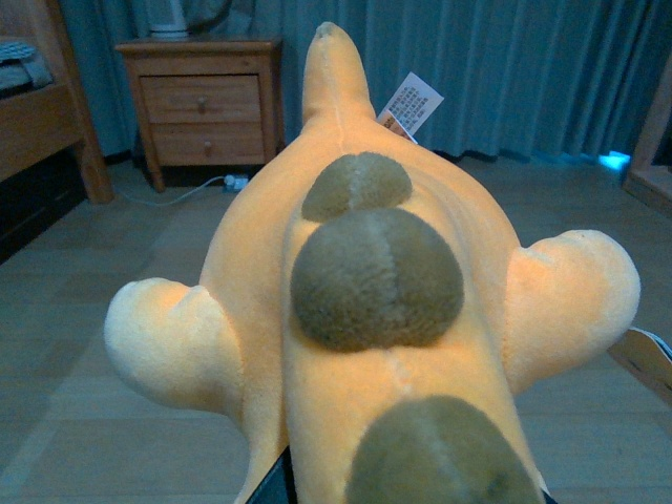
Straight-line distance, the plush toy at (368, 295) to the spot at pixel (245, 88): 1380 mm.
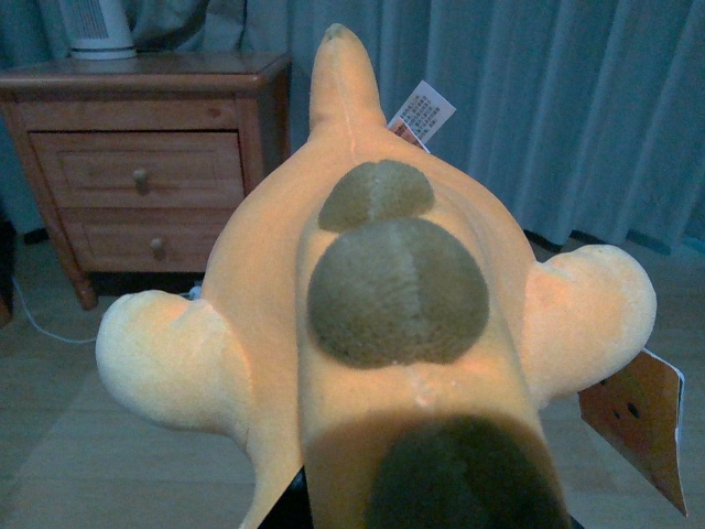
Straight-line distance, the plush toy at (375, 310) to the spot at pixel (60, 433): 886 mm.
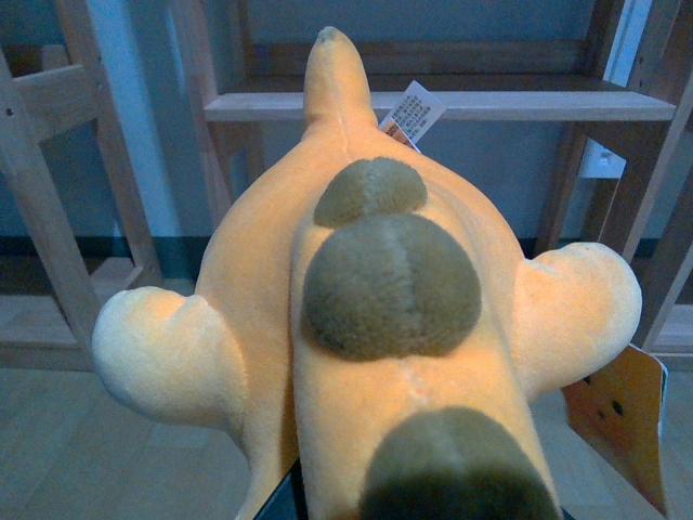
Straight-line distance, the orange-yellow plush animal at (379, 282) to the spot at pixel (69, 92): 845 mm.
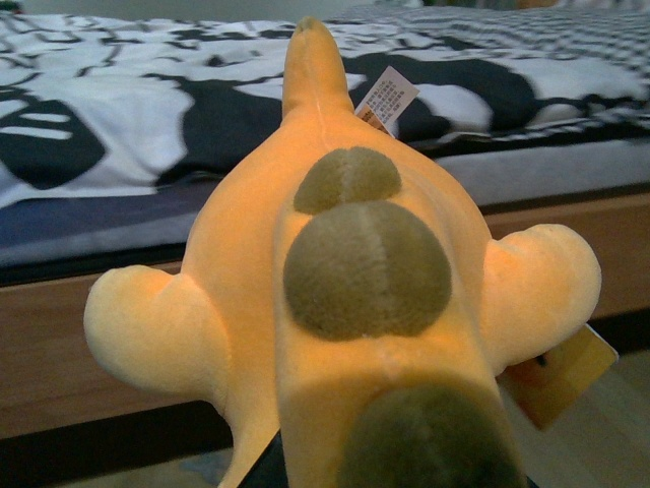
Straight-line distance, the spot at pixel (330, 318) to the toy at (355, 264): 9 mm.
